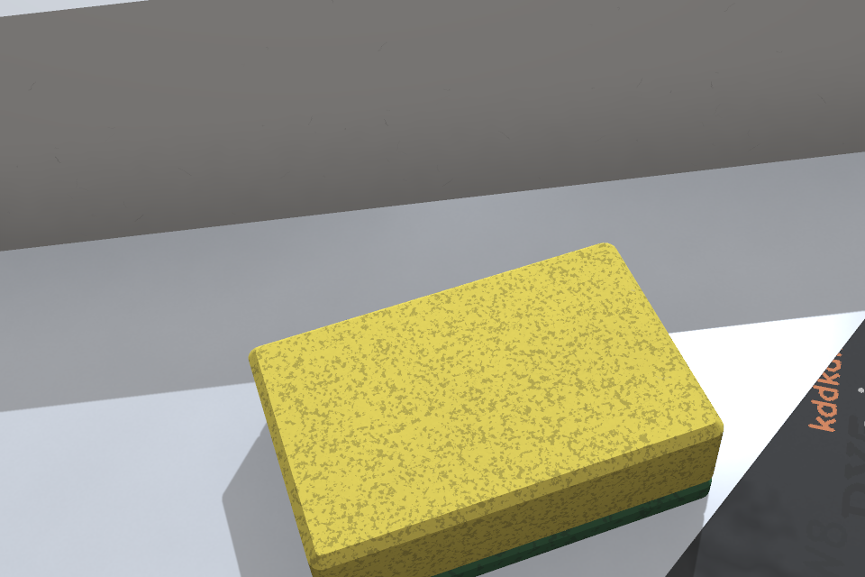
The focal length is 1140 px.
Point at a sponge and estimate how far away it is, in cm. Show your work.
Location: (486, 422)
Edges: (285, 486), (686, 364)
Apparent span = √((686 − 285)² + (486 − 364)²) = 419 px
Physical span ≈ 8.8 cm
Depth = focal length × physical span / apparent span = 1140 × 8.8 / 419 = 23.9 cm
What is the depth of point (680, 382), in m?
0.240
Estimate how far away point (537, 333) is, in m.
0.251
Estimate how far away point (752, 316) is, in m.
0.285
